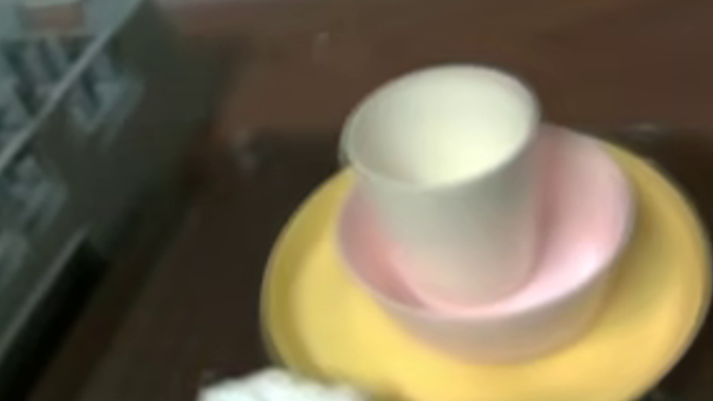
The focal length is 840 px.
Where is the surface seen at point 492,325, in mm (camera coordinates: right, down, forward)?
(49, 46, 330)

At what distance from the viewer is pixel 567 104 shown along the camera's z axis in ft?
1.57

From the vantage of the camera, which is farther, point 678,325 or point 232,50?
point 232,50

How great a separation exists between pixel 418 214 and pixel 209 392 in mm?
132

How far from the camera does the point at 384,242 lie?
0.37 m

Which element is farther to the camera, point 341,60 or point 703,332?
point 341,60

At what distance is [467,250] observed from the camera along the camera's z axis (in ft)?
1.12

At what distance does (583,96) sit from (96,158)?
27.1 cm

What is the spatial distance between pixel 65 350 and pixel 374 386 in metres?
0.17

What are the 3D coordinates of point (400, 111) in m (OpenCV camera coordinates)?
(0.017, -0.038, 0.366)

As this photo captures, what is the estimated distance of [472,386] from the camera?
0.35 meters

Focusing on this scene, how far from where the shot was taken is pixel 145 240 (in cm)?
47.2

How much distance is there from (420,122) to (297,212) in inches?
3.48

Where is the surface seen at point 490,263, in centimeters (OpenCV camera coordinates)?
(5.1, 2.5, 35.1)

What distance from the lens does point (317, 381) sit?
13.10 inches

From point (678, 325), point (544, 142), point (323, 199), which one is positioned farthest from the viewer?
point (323, 199)

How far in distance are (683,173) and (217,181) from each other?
0.24m

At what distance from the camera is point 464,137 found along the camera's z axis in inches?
14.30

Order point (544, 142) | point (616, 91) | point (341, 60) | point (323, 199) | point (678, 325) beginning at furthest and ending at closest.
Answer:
1. point (341, 60)
2. point (616, 91)
3. point (323, 199)
4. point (544, 142)
5. point (678, 325)

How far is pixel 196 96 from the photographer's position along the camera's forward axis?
55.6 centimetres

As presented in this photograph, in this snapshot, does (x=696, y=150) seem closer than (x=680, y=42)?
Yes

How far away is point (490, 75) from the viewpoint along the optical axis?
14.00 inches

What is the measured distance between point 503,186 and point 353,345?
4.08 inches
